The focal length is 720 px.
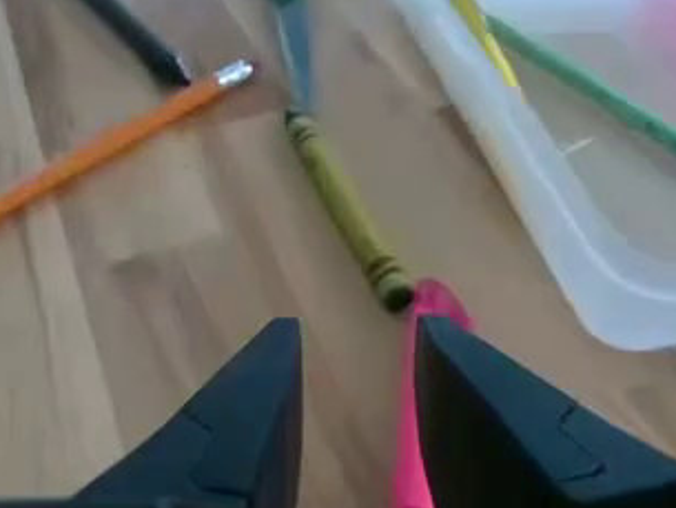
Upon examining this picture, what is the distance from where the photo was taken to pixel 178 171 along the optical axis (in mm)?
228

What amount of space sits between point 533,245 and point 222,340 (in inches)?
3.76

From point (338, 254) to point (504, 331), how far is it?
0.05 meters

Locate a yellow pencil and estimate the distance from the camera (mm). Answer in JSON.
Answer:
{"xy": [473, 9], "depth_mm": 272}

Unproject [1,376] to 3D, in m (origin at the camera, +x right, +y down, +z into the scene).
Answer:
(-0.082, 0.030, 0.172)

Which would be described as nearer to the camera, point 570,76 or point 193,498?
point 193,498

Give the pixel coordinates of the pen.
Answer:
[413,486]

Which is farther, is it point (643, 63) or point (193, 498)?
point (643, 63)

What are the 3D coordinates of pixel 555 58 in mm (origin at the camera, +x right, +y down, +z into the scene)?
(81, -73, 274)

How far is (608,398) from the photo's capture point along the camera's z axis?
0.601 ft

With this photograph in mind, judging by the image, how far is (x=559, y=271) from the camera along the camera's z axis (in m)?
0.20

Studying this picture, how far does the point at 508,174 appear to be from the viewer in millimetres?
220

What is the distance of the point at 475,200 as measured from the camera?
22.9cm

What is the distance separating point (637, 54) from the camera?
0.29 metres

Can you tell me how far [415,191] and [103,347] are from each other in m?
0.11

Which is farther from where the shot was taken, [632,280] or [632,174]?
[632,174]

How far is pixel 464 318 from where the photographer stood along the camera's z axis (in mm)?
192

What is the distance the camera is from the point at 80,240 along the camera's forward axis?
204 mm

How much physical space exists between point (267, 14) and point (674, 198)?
0.17m
